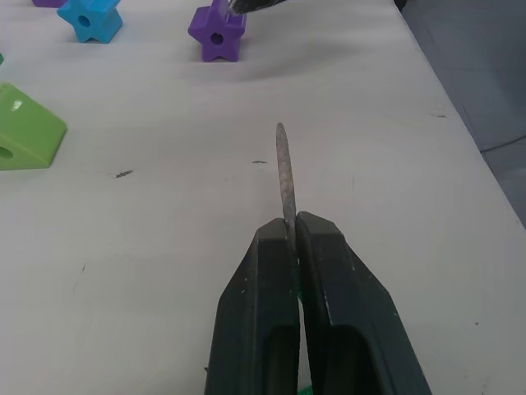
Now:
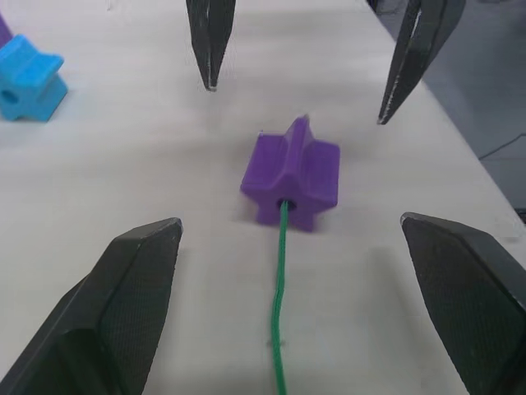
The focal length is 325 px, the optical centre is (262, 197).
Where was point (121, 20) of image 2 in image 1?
out of view
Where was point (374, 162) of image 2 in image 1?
[349, 70]
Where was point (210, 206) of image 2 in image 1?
[223, 92]
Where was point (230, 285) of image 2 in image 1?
[232, 133]
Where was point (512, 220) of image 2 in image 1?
[447, 107]
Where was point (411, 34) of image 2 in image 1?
out of view
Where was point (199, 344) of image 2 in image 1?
[209, 160]
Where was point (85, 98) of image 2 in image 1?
[135, 28]
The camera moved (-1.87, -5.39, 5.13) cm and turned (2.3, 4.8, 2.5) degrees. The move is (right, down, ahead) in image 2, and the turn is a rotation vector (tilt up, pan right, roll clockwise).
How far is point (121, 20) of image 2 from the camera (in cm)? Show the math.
Match in image 1: out of view, so can't triangulate
Depth: about 23.8 cm
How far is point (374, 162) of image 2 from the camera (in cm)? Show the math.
Match in image 1: (349, 70)
Lens distortion: small
Without the rotation = (349, 70) rotated by (-2.3, -4.8, -2.5) degrees = (314, 84)
Disparity in y = 84 - 162 = -78 px
Pixels from centre = 84 - 197 = -113 px
Depth = (focal length * move down - pixels from centre * move ahead) / disparity = (325 * (-5.39) - (-113) * 5.13) / (-78) = (-1751.75 - (-579.69)) / (-78) = -1172.06 / (-78) = 15.0 cm
